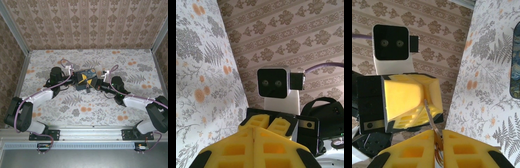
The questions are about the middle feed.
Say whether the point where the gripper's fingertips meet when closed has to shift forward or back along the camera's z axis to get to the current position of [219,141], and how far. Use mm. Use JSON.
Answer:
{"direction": "back", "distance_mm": 22}

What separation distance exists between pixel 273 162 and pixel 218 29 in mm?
621

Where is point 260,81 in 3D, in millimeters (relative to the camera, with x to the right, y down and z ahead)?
(0, -3, 188)

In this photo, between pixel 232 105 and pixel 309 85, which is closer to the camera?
pixel 232 105

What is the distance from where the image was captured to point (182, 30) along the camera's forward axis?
35.9cm

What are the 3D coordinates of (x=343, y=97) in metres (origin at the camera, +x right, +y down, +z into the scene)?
(0.412, 0.068, 0.696)

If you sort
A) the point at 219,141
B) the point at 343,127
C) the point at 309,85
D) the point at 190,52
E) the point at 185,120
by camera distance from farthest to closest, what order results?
the point at 309,85
the point at 190,52
the point at 185,120
the point at 343,127
the point at 219,141

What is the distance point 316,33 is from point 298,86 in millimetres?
572

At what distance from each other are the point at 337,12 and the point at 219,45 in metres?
0.538

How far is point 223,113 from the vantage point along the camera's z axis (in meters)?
0.462

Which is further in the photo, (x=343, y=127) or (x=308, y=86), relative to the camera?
(x=308, y=86)

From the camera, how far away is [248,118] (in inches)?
6.31

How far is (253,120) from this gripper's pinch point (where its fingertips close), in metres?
0.063

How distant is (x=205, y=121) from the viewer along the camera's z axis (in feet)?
1.193

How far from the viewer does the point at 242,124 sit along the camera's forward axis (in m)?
0.149

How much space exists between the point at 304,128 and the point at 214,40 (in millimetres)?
480

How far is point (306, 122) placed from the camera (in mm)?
178

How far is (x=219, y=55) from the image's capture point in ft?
1.750

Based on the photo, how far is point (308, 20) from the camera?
64.6 cm

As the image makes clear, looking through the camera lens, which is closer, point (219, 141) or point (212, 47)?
point (219, 141)

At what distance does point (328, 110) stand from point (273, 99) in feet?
0.331

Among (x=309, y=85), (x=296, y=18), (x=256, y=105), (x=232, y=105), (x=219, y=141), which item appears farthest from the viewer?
(x=256, y=105)

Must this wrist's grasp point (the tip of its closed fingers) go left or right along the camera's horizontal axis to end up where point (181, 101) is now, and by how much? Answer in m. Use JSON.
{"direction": "left", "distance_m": 0.176}

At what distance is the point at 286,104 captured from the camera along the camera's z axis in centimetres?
19.4

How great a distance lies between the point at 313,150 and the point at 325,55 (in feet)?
1.962

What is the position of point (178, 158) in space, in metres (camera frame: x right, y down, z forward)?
(-0.162, 0.149, 0.259)

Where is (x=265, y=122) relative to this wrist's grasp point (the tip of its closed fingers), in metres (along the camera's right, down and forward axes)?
(0.010, 0.009, 0.061)
